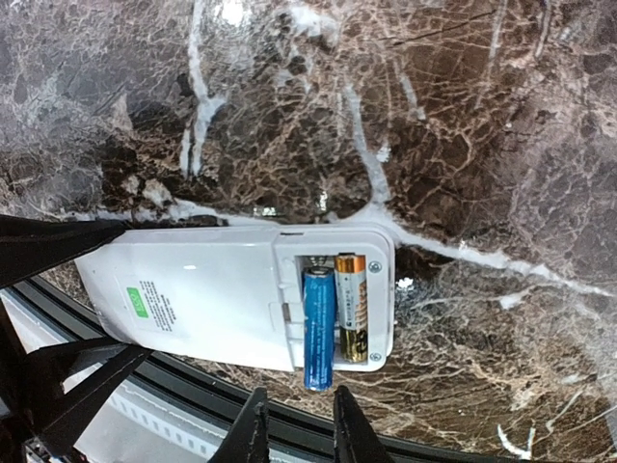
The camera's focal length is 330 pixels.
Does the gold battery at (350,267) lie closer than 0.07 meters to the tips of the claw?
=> Yes
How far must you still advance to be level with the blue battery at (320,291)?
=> About 0.021 meters
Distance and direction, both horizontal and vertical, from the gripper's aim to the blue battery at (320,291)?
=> Right: 0.006 meters / up: 0.027 meters
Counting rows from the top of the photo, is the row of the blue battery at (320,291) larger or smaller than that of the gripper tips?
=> Smaller
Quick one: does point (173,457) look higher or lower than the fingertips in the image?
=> Lower
